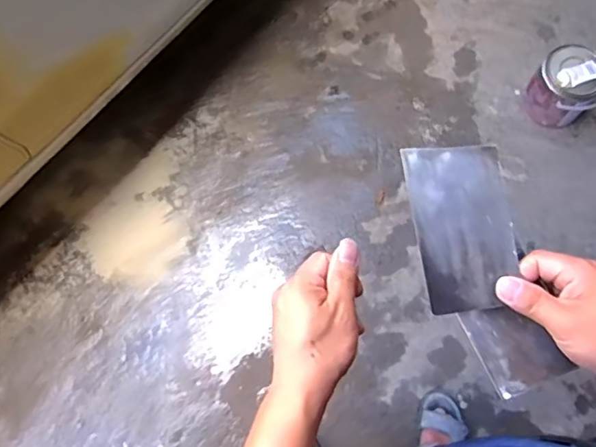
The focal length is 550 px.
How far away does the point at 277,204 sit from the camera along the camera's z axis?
4.870 ft

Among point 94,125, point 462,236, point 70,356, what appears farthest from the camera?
point 94,125

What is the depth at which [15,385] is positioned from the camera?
1360mm

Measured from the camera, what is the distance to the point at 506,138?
156.1 cm

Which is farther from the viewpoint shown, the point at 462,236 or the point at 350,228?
the point at 350,228

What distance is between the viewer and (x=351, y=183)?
1.493 meters

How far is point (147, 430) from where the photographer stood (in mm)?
1338

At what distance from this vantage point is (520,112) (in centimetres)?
156.8

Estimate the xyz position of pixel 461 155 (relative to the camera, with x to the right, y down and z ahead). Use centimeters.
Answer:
(13.0, -5.3, 43.6)

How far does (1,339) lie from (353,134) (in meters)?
1.064

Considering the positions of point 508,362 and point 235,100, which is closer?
point 508,362

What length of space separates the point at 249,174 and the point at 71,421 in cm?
76.4

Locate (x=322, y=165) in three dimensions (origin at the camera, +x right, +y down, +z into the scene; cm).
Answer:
(6.6, -16.0, 151.9)

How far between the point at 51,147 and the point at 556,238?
1.270 meters

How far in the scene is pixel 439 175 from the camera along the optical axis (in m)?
0.441

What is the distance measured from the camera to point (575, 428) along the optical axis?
4.301ft

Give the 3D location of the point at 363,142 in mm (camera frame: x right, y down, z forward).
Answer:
(181, -224, 1526)

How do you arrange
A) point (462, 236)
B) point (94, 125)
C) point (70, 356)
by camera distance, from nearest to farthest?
1. point (462, 236)
2. point (70, 356)
3. point (94, 125)

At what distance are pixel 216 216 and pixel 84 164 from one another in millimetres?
405

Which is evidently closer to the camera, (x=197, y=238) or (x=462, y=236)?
(x=462, y=236)

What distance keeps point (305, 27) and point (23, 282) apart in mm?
1078

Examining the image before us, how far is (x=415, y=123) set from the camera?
1559 millimetres

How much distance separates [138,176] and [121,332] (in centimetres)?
42.9
